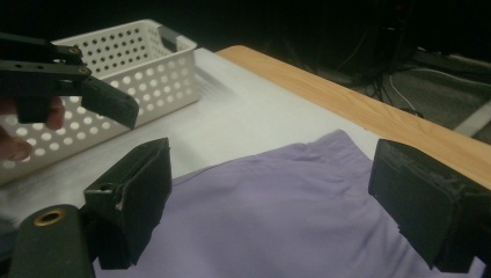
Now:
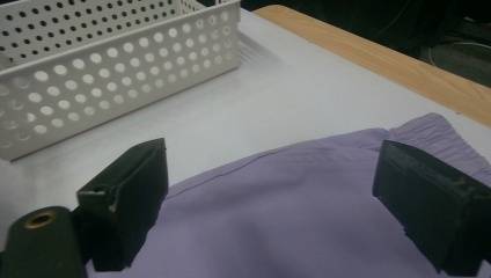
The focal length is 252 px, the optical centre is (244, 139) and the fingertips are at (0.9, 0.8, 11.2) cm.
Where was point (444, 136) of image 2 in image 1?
[345, 146]
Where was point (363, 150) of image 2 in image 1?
[286, 160]
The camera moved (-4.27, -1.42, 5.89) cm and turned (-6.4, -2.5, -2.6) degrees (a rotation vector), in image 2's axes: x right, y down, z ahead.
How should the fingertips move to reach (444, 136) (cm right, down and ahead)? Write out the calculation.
Same point in image 1: (345, 146)
Lens distortion: small
With the camera's turn undone = (345, 146) rotated by (6.4, 2.5, 2.6) degrees = (358, 123)
Disparity in x = 358 - 444 = -86 px
Pixels from centre = 358 - 244 = 114 px
Depth = (focal length * move right - pixels from centre * move ahead) / disparity = (252 * (-4.27) - 114 * 5.89) / (-86) = (-1076.04 - 671.46) / (-86) = -1747.5 / (-86) = 20.3 cm
Right of the camera ~ 16.3 cm
Down from the camera ~ -0.3 cm
From the fingertips = (right, down, depth) - fingertips = (16.3, -0.3, 20.3) - (0.9, 0.8, 11.2) = (15.4, -1.1, 9.1) cm
Would the fingertips close on that exact spot? no
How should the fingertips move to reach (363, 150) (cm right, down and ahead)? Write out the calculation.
Same point in image 1: (286, 160)
Lens distortion: small
With the camera's turn undone = (286, 160) rotated by (6.4, 2.5, 2.6) degrees = (297, 134)
Disparity in x = 297 - 363 = -66 px
Pixels from centre = 297 - 244 = 53 px
Depth = (focal length * move right - pixels from centre * move ahead) / disparity = (252 * (-4.27) - 53 * 5.89) / (-66) = (-1076.04 - 312.17) / (-66) = -1388.21 / (-66) = 21.0 cm
Right of the camera = (x - centre x) * depth / focal length = (363 - 244) * 21.0 / 252 = 9.9 cm
Down from the camera = (y - centre y) * depth / focal length = (150 - 139) * 21.0 / 252 = 0.9 cm
From the fingertips = (right, down, depth) - fingertips = (9.9, 0.9, 21.0) - (0.9, 0.8, 11.2) = (9.0, 0.1, 9.8) cm
Would the fingertips close on that exact spot? no
